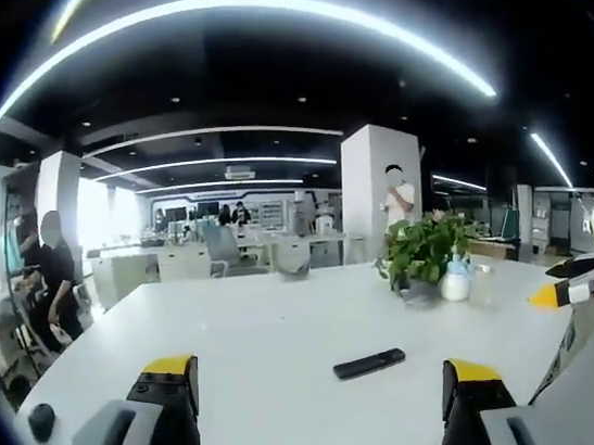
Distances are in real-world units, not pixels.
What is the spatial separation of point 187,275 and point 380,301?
8.168 ft

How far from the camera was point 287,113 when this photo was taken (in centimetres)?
333.0

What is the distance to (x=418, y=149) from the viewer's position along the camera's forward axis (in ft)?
10.214

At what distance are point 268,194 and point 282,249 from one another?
3.411 meters

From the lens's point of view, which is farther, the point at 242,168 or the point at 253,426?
the point at 242,168

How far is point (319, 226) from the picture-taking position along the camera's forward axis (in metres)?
3.765

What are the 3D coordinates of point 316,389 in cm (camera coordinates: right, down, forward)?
(2.7, 28.6, 31.9)

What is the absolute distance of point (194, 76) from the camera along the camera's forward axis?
2.174 metres

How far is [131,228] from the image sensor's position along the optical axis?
488.2 cm

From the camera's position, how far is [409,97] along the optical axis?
8.166ft

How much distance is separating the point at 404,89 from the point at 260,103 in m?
1.992

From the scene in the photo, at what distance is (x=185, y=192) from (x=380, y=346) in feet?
21.250

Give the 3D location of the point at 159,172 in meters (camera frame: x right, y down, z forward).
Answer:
(-3.628, -1.390, 5.137)

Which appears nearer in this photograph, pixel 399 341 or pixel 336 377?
pixel 336 377

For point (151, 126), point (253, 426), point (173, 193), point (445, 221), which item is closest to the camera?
point (253, 426)

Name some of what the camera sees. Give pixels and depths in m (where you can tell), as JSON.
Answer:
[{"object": "black remote control", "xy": [367, 363], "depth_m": 0.365}, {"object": "small dark knob", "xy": [39, 419]}, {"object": "white table", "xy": [266, 335], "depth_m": 0.533}]

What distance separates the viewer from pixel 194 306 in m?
0.736

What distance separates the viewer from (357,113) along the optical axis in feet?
10.540
